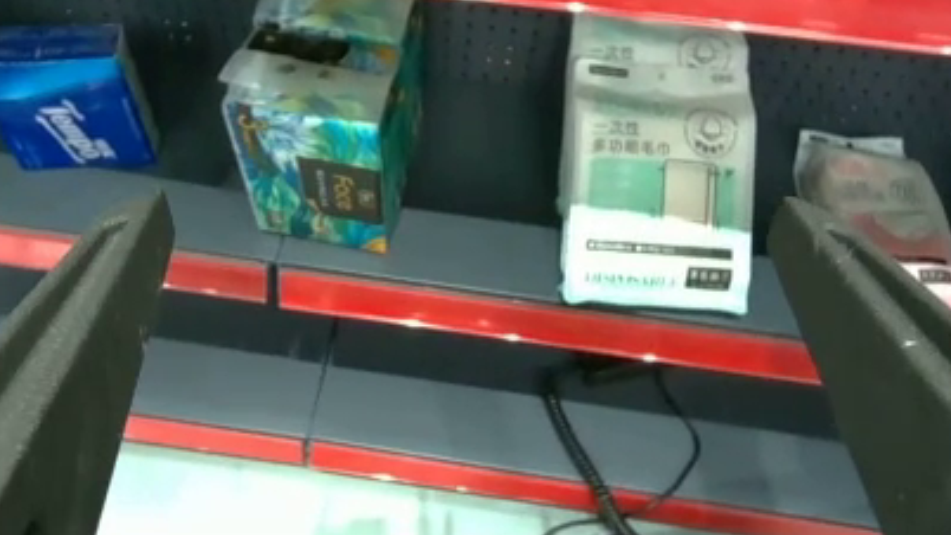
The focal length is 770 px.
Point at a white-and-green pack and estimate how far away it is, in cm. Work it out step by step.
Location: (658, 152)
Edges: (561, 160), (753, 169)
Apparent size = sqrt((753 - 561)^2 + (169 - 160)^2) = 192 px
Physical size: about 17.9 cm
Depth = focal length * physical size / apparent size = 770 * 17.9 / 192 = 71.8 cm
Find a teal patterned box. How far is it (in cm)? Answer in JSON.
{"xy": [320, 117], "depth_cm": 62.6}
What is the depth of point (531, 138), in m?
0.86
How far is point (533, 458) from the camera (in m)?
1.06
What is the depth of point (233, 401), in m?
1.10
